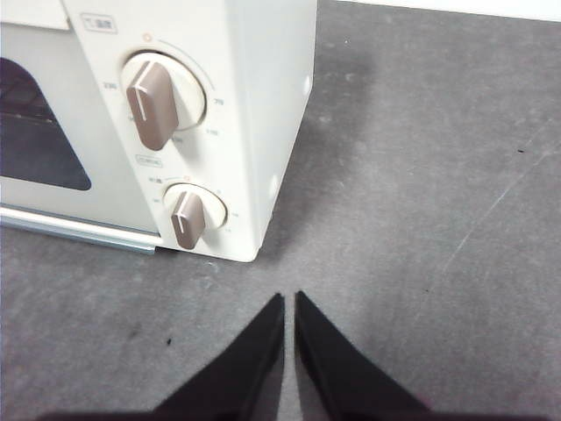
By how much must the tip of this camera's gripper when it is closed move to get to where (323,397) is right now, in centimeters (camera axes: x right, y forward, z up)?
(0.6, -5.1, -0.5)

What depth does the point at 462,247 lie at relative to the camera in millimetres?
301

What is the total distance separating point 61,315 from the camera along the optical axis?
0.867ft

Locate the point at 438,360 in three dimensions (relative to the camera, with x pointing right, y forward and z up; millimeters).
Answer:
(94, 247, -94)

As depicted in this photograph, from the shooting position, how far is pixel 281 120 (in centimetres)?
25.4

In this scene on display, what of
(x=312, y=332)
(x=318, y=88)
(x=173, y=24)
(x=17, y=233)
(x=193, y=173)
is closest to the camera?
(x=312, y=332)

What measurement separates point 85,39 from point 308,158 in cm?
23.4

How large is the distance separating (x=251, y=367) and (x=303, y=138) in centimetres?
32.1

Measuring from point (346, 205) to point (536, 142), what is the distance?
0.204 meters

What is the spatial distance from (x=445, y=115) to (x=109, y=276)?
34.5 cm

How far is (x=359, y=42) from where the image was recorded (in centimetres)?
50.1

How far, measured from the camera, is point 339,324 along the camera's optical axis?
261 millimetres

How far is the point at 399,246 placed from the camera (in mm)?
302

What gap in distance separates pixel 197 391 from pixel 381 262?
23.7 centimetres

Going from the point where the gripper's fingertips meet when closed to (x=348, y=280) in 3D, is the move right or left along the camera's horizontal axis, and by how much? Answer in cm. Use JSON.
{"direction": "right", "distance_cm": 4.3}

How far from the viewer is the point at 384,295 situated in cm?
27.5

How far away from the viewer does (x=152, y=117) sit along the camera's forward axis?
0.154m

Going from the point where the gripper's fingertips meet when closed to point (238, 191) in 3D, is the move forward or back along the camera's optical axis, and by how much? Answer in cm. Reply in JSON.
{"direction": "forward", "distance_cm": 8.2}

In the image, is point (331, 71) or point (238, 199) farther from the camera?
point (331, 71)

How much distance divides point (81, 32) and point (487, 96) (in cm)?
40.7

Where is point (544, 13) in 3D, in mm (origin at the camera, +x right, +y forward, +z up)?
(346, 530, 264)

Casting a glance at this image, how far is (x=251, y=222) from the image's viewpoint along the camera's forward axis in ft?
0.745

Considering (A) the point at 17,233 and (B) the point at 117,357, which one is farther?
(A) the point at 17,233

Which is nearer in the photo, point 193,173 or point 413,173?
point 193,173

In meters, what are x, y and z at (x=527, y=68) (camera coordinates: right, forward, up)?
(0.279, 0.462, 0.164)

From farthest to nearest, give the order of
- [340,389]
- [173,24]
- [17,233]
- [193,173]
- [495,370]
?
[17,233] → [495,370] → [193,173] → [173,24] → [340,389]

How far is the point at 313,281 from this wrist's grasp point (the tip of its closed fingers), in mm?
161
